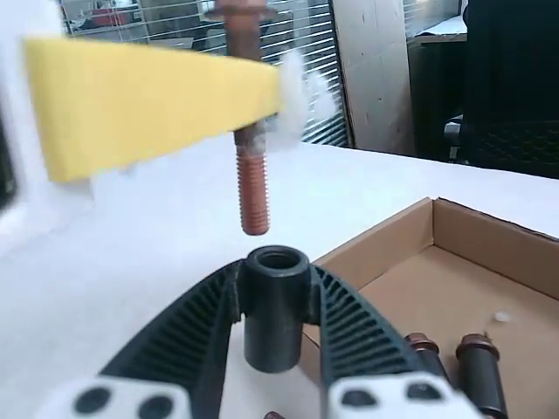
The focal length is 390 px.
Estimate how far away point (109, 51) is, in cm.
6.8
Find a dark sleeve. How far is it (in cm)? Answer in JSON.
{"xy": [276, 306], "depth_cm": 12.0}
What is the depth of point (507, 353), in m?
0.243
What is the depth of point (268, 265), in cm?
13.1
